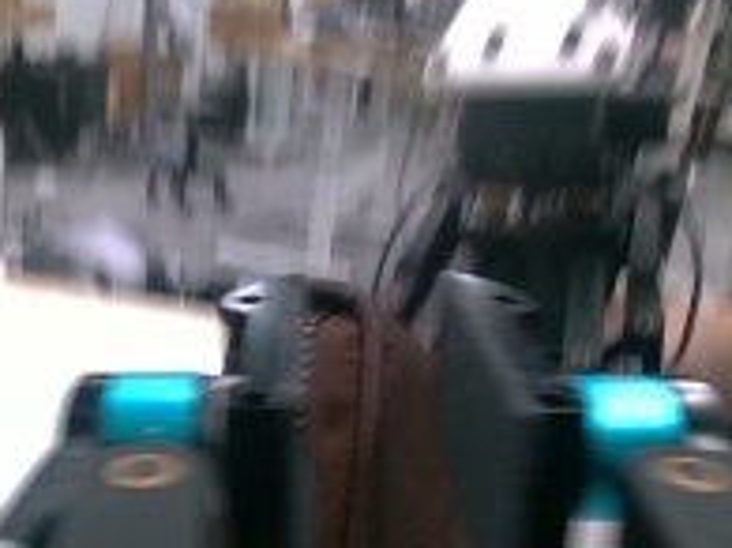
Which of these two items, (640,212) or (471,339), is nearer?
(471,339)

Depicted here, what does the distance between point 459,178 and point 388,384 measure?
15.4cm

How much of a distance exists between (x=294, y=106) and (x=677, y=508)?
12.231ft

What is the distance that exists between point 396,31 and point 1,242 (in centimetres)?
148.5

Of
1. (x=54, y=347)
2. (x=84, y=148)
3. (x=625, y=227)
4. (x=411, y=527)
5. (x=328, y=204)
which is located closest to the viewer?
(x=411, y=527)

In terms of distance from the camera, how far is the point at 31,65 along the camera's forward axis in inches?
135.77

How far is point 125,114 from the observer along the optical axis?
3571 mm

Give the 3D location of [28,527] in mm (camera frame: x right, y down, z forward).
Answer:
(-29, 22, 67)

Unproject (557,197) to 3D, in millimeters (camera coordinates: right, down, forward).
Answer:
(56, -22, 250)

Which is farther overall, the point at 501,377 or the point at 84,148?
the point at 84,148

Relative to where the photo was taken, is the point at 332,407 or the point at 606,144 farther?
the point at 606,144

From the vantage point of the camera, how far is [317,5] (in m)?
2.869

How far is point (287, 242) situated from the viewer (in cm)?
317.5

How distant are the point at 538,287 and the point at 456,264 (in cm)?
2.5

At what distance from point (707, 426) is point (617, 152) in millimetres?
176

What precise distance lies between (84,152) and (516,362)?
3744 millimetres

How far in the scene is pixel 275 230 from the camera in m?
3.297

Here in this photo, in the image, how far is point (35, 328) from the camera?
0.525 metres

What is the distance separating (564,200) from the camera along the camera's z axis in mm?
250

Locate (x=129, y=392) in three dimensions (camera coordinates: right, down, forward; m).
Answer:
(-0.026, 0.013, 0.085)

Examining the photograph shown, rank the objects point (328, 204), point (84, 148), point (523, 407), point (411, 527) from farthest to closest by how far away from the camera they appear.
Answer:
point (84, 148)
point (328, 204)
point (411, 527)
point (523, 407)

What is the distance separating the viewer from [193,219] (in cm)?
330.0

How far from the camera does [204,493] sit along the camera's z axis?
2.76 inches
